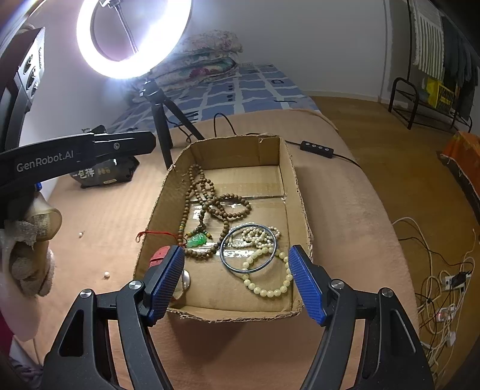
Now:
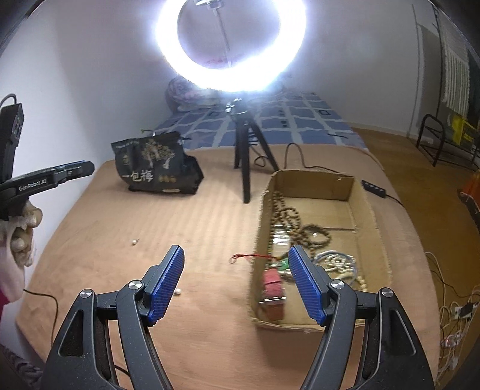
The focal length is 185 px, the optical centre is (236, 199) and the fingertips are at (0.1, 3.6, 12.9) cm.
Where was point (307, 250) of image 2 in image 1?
[222, 224]
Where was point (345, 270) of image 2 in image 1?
[263, 245]
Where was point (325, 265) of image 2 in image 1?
[241, 239]
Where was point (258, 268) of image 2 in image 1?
[153, 245]
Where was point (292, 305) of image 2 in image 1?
[198, 286]
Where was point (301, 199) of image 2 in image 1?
[225, 169]
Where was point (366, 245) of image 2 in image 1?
[292, 213]
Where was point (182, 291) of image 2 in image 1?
[110, 274]
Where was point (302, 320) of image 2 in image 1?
[209, 303]
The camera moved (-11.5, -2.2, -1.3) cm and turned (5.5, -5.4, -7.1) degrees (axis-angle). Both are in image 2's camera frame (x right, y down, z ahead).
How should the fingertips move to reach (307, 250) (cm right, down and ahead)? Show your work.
Match in image 1: (222, 224)
Lens distortion: too large to triangulate
Depth by eye ≈ 26.7 cm
Right of the camera ≈ 11.3 cm
Down from the camera ≈ 8.1 cm
Offset = (right, down, depth) - fingertips = (11.3, 8.1, 26.7) - (0.1, 3.6, 12.9) = (11.2, 4.5, 13.8) cm
Between the fingers? no
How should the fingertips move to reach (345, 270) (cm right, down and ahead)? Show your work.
Match in image 1: (263, 245)
Lens distortion: too large to triangulate
Depth by eye ≈ 22.1 cm
Right of the camera ≈ 16.0 cm
Down from the camera ≈ 10.4 cm
Offset = (right, down, depth) - fingertips = (16.0, 10.4, 22.1) - (0.1, 3.6, 12.9) = (15.9, 6.8, 9.2) cm
Between the fingers? no
